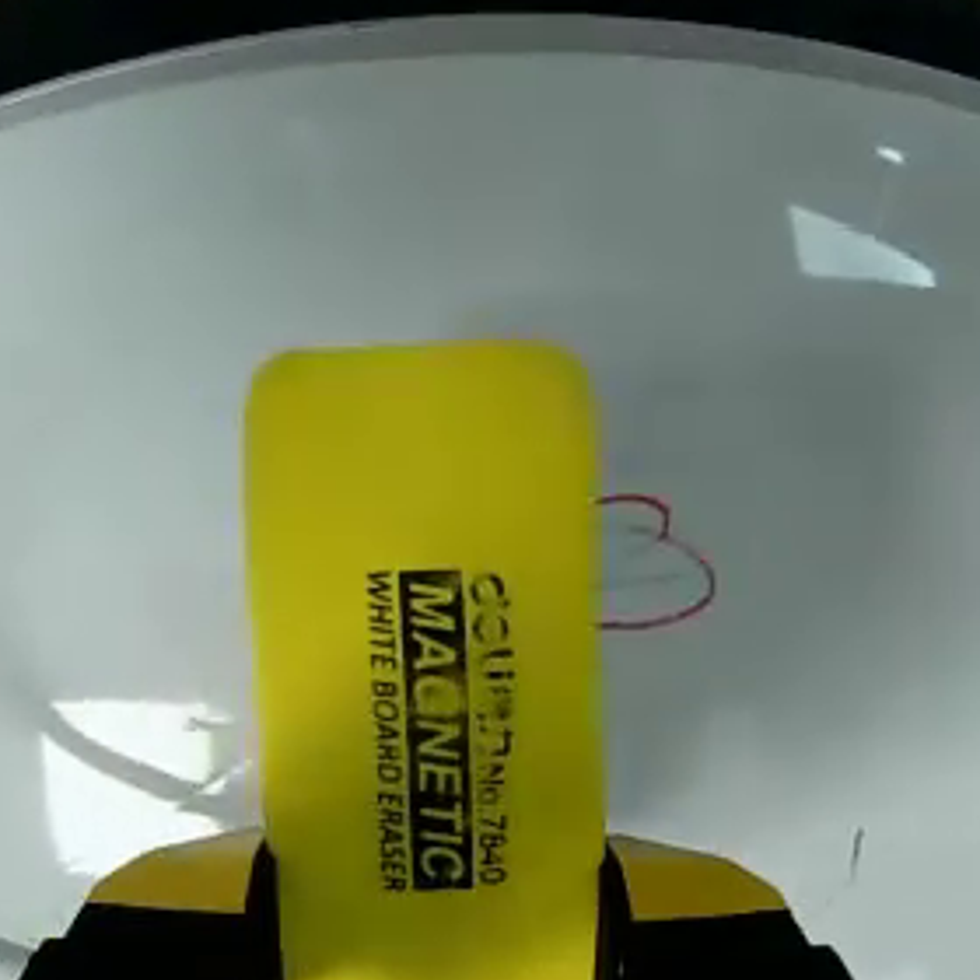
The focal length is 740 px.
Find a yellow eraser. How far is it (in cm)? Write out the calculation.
Location: (425, 474)
Endpoints: (262, 706), (598, 697)
Apparent size = sqrt((598 - 262)**2 + (706 - 697)**2) = 336 px
Physical size ~ 4.3 cm
Depth = focal length * physical size / apparent size = 740 * 4.3 / 336 = 9.5 cm
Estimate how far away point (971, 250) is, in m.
0.174
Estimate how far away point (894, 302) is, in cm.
17.3
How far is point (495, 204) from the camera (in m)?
0.175
